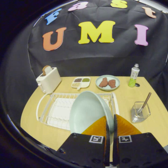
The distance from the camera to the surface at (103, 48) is 0.64 m.
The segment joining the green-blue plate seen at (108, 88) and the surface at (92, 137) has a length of 0.53 m.
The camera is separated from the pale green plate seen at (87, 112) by 0.22 m.
